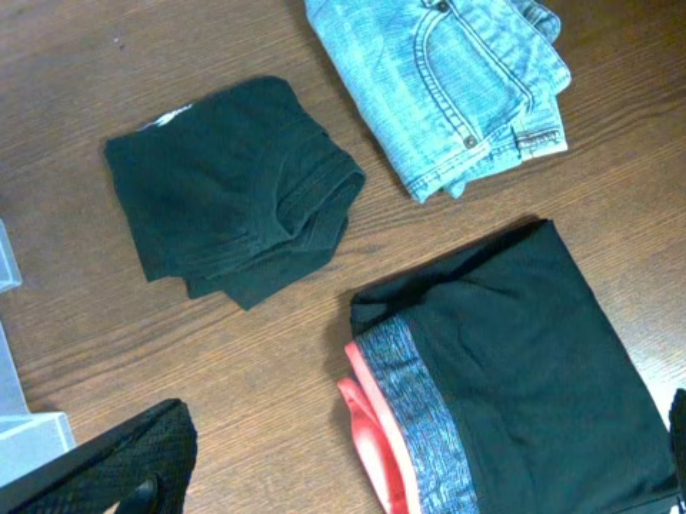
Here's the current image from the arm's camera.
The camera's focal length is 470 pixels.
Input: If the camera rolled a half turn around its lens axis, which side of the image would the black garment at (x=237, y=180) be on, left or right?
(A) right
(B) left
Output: A
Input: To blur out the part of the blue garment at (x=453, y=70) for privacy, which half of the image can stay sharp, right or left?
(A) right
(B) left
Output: B
